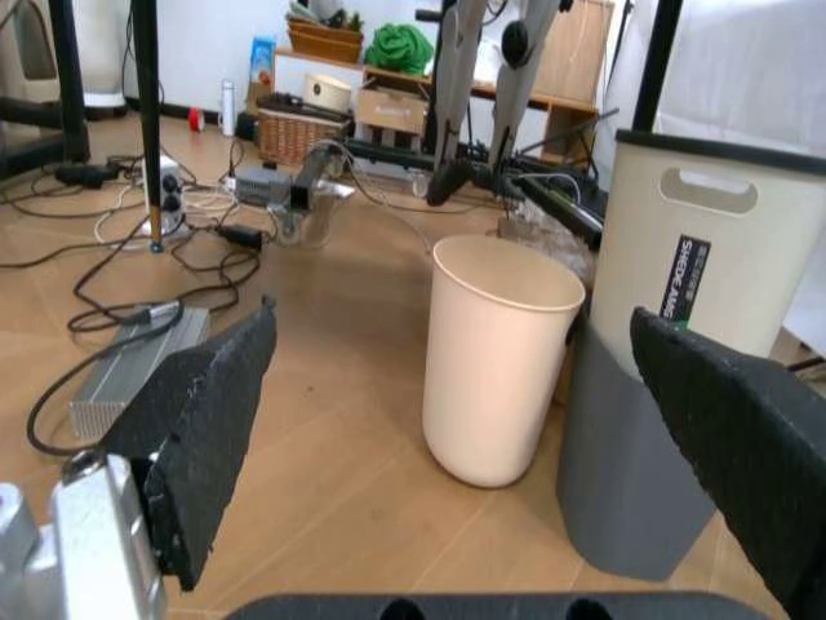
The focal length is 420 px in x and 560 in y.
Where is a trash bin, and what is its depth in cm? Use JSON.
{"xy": [509, 319], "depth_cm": 53.3}
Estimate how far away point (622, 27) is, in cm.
215.6
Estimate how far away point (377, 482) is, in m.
0.633
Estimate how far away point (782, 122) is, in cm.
131.4
